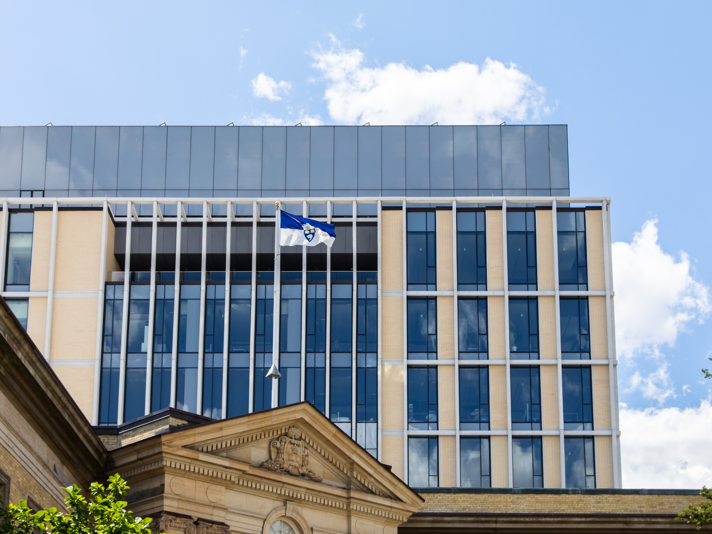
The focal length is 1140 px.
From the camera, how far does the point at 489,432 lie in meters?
64.3

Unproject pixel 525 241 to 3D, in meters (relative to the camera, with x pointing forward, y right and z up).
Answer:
(67.27, 10.02, 1.48)

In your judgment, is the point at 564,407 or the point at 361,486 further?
the point at 564,407

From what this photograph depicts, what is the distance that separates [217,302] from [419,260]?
1197 centimetres

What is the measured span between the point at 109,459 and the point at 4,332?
10.4m

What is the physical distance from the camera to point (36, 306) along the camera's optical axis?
65.8 m

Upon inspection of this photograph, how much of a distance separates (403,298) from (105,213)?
58.8 ft

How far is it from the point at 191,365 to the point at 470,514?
95.5 feet

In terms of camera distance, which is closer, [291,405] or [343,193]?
[291,405]

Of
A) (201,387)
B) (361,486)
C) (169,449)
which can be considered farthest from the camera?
(201,387)

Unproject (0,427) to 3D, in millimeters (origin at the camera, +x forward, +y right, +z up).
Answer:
(22930, -7033, -3178)

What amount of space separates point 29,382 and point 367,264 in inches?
1759

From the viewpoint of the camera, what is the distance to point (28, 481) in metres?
25.1

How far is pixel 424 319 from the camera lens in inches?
2614

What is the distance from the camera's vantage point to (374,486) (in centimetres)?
3562

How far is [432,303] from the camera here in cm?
6658

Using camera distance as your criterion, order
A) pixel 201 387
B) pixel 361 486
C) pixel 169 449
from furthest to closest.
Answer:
pixel 201 387 > pixel 361 486 > pixel 169 449

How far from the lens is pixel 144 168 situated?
74.7m

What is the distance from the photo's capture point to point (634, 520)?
3918cm

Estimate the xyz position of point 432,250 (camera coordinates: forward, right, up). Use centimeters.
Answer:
(6733, 450, 97)

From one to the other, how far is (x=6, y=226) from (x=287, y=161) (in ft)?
59.8

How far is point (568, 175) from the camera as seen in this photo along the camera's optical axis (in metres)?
74.5
